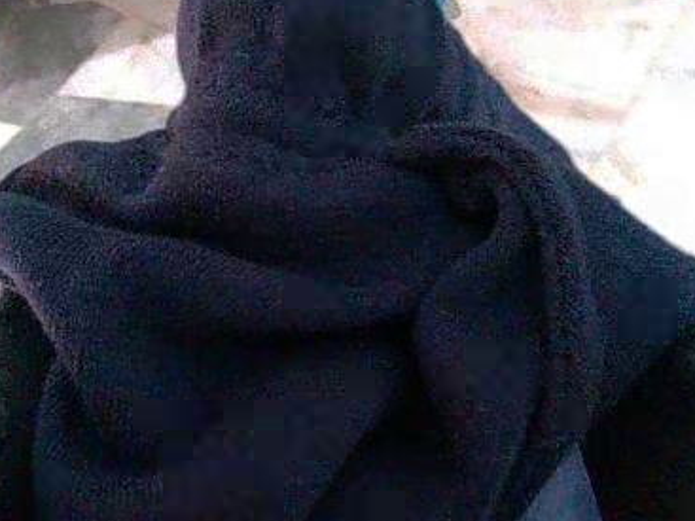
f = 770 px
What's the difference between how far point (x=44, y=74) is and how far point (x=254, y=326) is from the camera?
roughly 105.6 centimetres

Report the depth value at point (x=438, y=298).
roughly 6.8 centimetres

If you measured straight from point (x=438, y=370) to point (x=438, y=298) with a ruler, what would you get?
roughly 0.6 centimetres

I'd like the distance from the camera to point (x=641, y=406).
roughly 7.7 centimetres

